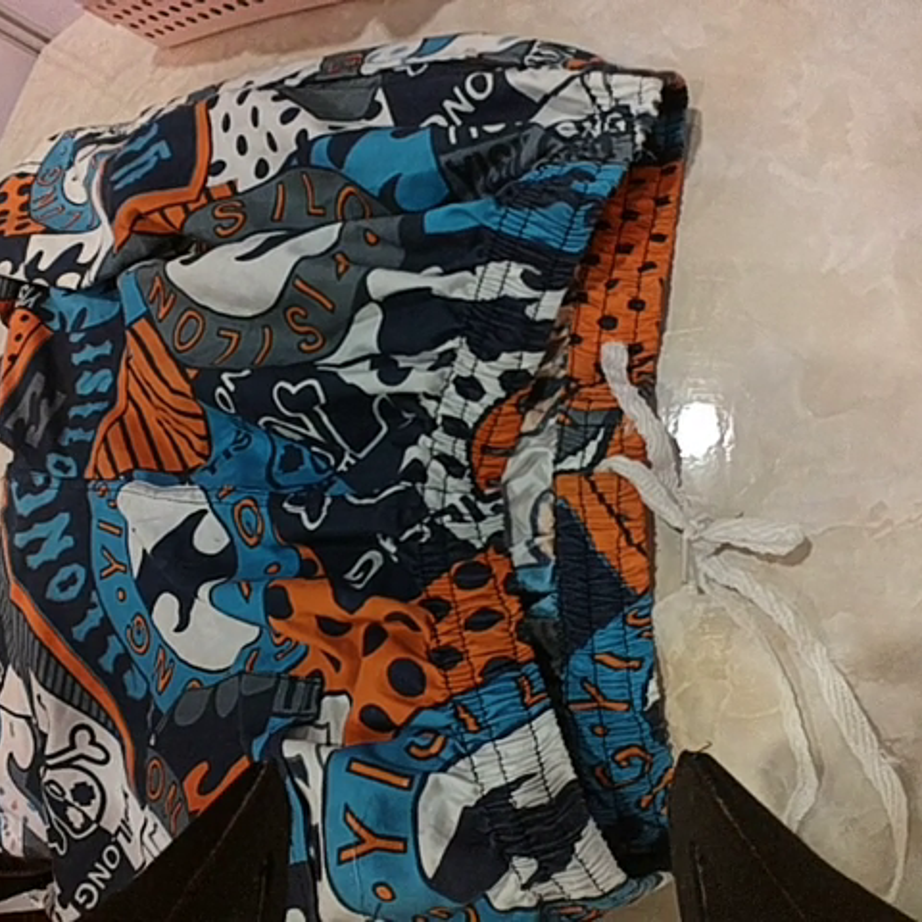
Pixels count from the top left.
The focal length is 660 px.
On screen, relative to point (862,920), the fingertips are higher.
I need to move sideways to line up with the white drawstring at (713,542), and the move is 7 cm right.
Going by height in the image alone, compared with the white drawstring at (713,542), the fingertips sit lower.
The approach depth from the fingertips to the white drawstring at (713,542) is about 9 cm.
